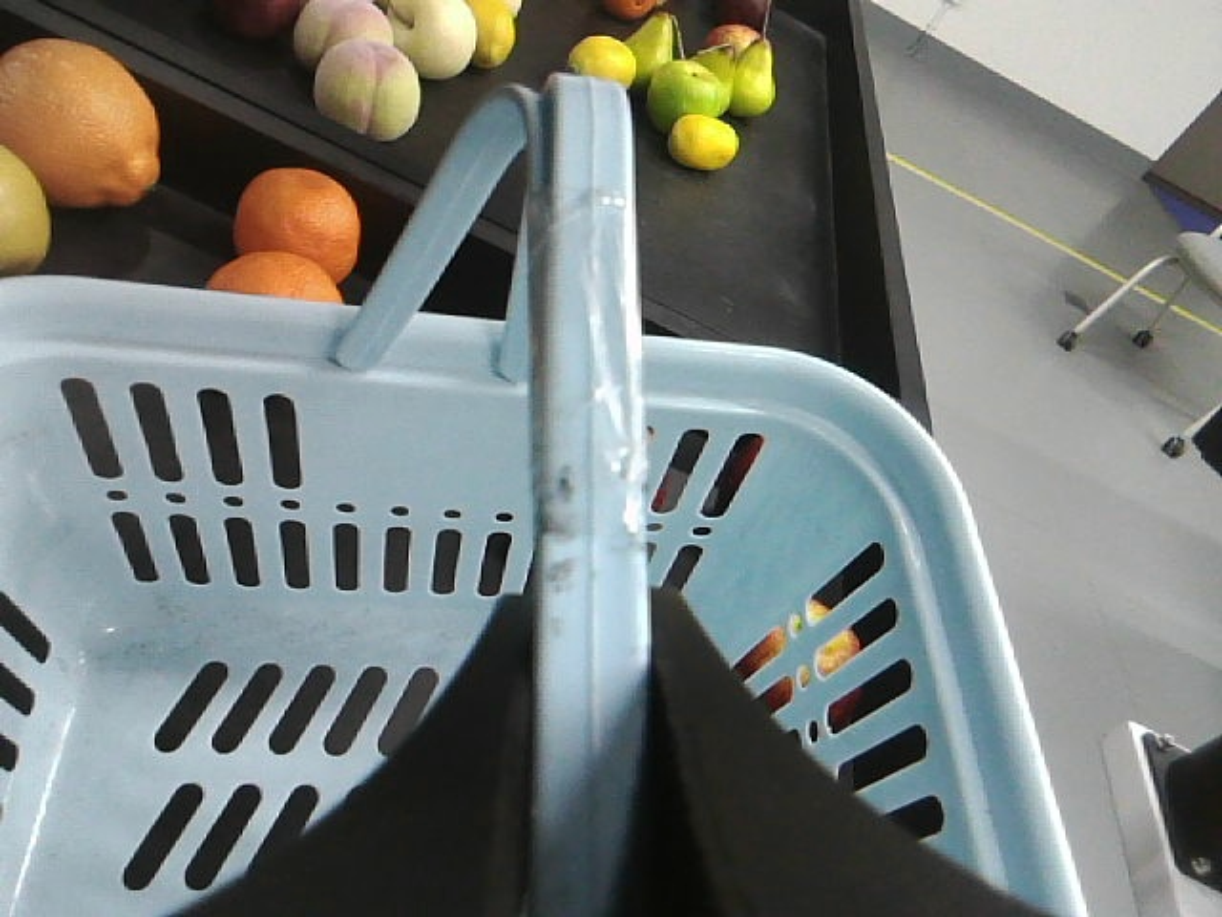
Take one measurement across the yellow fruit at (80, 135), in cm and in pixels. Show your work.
True size ≈ 8.9 cm
Endpoints: (80, 42), (80, 205)
Apparent size = 205 - 42 = 163 px
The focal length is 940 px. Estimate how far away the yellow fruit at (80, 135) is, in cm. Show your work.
Distance = focal length * true size / apparent size = 940 * 8.9 / 163 = 51.3 cm
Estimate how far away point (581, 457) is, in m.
0.106
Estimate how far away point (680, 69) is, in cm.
97.9
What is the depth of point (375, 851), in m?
0.065
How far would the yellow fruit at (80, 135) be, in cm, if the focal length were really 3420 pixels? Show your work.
Distance = focal length * true size / apparent size = 3420 * 8.9 / 163 = 186.7 cm
